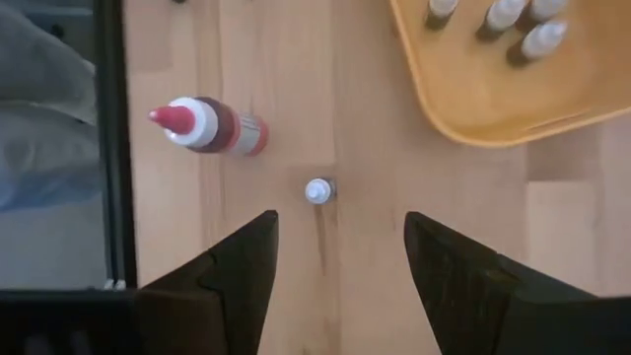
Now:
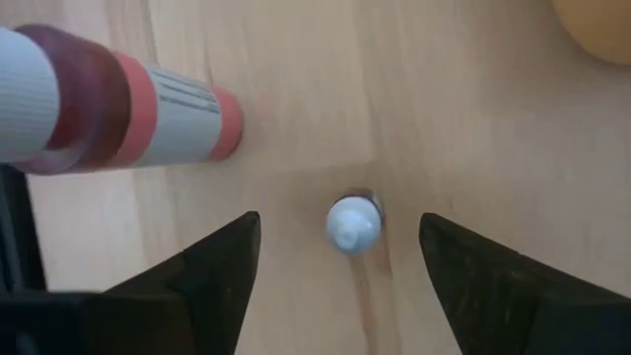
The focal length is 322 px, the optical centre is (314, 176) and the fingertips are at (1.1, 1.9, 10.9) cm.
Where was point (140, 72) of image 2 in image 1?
[236, 116]
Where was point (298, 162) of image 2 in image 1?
[295, 160]
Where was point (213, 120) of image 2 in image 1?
[255, 134]
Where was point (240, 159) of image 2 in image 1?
[264, 155]
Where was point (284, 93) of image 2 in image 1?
[291, 123]
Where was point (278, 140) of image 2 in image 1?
[286, 147]
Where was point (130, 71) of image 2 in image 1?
[234, 116]
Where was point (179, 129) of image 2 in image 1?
[243, 138]
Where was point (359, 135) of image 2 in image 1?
[327, 150]
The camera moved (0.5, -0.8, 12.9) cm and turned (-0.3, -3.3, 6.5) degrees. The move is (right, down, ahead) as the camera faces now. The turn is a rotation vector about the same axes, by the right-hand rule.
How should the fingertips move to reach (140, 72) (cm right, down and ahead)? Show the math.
In image 1: (236, 116)
Lens distortion: small
Corrected for the turn = (236, 116) rotated by (0.3, 3.3, -6.5) degrees = (249, 123)
Shift in x = 249 − 140 = 109 px
Pixels from centre = 249 − 314 = -65 px
Depth = (focal length × move right − pixels from centre × move ahead) ÷ shift = (322 × 0.5 − (-65) × 12.9) ÷ 109 = (161 − (-838.5)) ÷ 109 = 999.5 ÷ 109 = 9.2 cm
Right of the camera = (x − centre x) × depth ÷ focal length = (140 − 314) × 9.2 ÷ 322 = -5.0 cm
Down from the camera = (y − centre y) × depth ÷ focal length = (72 − 176) × 9.2 ÷ 322 = -3.0 cm
Offset = (right, down, depth) − fingertips = (-5.0, -3.0, 9.2) − (1.1, 1.9, 10.9) = (-6.1, -4.9, -1.7) cm
Would the fingertips close on that exact spot? no
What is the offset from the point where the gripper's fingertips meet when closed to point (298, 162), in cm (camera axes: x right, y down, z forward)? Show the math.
In image 1: (295, 160)
Lens distortion: small
Corrected for the turn = (295, 160) rotated by (0.3, 3.3, -6.5) degrees = (312, 160)
Shift in x = 312 − 298 = 14 px
Pixels from centre = 312 − 314 = -2 px
Depth = (focal length × move right − pixels from centre × move ahead) ÷ shift = (322 × 0.5 − (-2) × 12.9) ÷ 14 = (161 − (-25.8)) ÷ 14 = 186.8 ÷ 14 = 13.3 cm
Right of the camera = (x − centre x) × depth ÷ focal length = (298 − 314) × 13.3 ÷ 322 = -0.7 cm
Down from the camera = (y − centre y) × depth ÷ focal length = (162 − 176) × 13.3 ÷ 322 = -0.6 cm
Offset = (right, down, depth) − fingertips = (-0.7, -0.6, 13.3) − (1.1, 1.9, 10.9) = (-1.8, -2.5, 2.4) cm
Would the fingertips close on that exact spot? no
